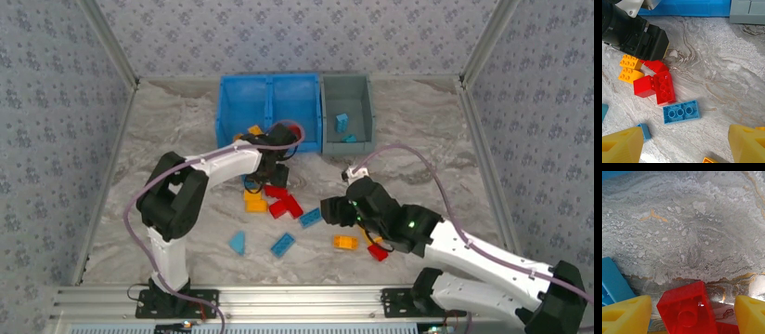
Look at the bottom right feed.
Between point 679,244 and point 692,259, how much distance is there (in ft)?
0.048

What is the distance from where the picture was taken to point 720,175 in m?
0.088

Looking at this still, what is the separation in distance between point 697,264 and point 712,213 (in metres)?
0.039

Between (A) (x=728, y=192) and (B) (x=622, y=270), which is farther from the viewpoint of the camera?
(B) (x=622, y=270)

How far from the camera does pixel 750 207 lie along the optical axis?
8.9cm

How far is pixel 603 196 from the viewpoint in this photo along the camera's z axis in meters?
0.102

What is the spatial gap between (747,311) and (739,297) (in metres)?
0.012

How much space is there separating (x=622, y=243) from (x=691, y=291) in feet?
0.214

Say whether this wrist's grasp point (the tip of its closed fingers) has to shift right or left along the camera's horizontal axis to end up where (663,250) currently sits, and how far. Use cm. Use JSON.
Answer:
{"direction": "left", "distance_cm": 2.2}

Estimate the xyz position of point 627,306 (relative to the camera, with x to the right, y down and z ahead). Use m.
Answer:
(-0.031, 0.030, 0.074)

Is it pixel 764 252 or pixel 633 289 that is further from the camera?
pixel 633 289

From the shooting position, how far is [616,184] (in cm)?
9.9

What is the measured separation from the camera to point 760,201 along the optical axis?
87mm

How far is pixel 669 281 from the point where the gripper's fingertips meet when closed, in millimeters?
26

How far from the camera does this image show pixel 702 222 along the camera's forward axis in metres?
0.096

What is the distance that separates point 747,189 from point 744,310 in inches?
3.04

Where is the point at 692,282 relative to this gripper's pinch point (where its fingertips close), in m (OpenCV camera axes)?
(0.001, -0.012, 0.012)

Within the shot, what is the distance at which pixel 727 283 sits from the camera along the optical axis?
10.1 cm

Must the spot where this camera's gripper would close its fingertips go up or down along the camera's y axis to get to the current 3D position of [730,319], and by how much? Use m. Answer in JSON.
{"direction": "down", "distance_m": 0.020}

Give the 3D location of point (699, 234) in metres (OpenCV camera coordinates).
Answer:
(0.012, -0.013, 0.097)

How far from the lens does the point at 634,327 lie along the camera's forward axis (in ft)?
0.230

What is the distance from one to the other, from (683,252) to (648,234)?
0.095 ft

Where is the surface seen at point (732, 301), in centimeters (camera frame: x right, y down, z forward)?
(3.9, 3.9, 10.3)

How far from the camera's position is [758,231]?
0.091 metres

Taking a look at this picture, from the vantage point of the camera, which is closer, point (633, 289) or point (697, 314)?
point (697, 314)
